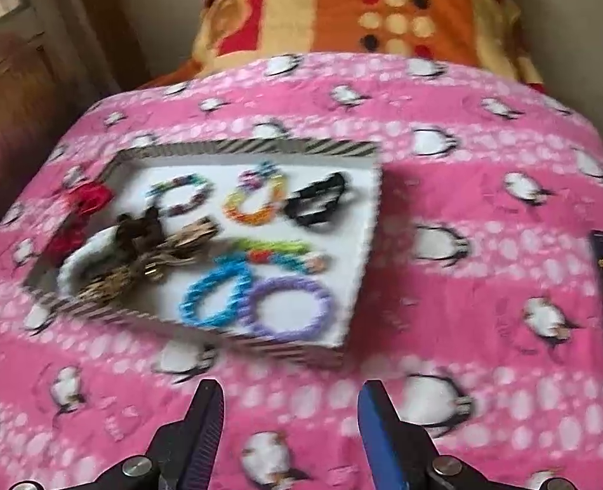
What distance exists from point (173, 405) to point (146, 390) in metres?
0.028

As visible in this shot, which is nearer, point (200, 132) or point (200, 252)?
point (200, 252)

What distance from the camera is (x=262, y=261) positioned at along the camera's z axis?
33.7cm

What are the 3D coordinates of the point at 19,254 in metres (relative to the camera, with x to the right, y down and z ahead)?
(-0.364, 0.002, 0.414)

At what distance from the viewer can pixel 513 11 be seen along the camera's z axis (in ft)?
1.794

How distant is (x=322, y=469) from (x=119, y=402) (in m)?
0.167

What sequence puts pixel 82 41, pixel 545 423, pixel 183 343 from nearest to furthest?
1. pixel 545 423
2. pixel 183 343
3. pixel 82 41

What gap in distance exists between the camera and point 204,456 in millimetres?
88

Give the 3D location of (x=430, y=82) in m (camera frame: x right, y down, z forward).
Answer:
(0.166, -0.212, 0.456)

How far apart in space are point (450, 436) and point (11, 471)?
14.18 inches

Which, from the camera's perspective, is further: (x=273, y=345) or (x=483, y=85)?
(x=483, y=85)

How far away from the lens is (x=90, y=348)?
12.03 inches

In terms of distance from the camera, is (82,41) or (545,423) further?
(82,41)

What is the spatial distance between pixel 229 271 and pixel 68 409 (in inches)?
7.38

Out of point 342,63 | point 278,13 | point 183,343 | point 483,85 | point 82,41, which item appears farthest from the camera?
point 82,41

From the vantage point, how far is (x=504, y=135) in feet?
1.276

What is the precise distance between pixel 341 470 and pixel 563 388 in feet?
0.563

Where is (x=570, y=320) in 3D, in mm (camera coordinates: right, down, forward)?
(218, 53, 258)

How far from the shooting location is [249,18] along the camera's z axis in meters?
0.565

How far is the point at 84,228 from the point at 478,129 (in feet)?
1.512

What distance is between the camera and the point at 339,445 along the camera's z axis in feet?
0.748

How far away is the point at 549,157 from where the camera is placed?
359mm

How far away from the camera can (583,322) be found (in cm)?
25.3
